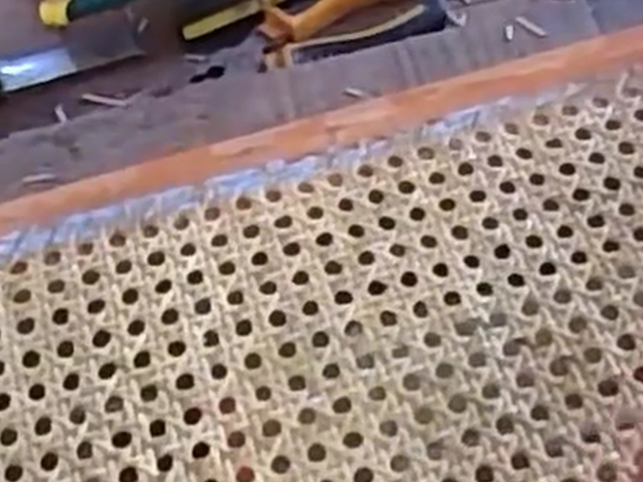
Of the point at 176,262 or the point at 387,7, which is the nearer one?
the point at 176,262

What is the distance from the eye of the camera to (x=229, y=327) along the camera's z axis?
1.314ft

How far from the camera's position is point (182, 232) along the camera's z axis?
0.426 m

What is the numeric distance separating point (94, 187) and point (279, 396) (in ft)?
0.389

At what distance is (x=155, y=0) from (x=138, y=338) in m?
0.273

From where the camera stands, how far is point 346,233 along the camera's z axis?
16.56 inches

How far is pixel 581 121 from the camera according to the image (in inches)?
17.46

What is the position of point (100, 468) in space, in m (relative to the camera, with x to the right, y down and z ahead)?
(-0.078, 0.081, 0.374)

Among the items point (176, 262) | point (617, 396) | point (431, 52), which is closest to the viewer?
point (617, 396)

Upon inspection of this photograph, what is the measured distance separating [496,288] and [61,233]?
0.177 meters

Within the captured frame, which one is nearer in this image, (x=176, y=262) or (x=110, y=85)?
(x=176, y=262)

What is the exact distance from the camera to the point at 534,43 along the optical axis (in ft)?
1.606

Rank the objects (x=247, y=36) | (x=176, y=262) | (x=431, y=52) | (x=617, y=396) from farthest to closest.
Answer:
(x=247, y=36)
(x=431, y=52)
(x=176, y=262)
(x=617, y=396)

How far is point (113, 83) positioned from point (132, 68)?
14mm

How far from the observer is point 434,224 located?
42.1cm

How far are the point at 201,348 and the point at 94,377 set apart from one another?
0.041 metres

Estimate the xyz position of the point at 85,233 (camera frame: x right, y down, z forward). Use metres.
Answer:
(-0.096, -0.003, 0.429)

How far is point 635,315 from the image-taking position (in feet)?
1.260

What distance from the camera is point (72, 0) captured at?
0.584 meters

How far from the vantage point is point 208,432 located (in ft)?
1.238

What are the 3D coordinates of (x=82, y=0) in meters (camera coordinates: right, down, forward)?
(-0.133, -0.133, 0.585)

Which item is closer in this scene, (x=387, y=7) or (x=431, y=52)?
(x=431, y=52)

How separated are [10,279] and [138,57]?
0.216 metres
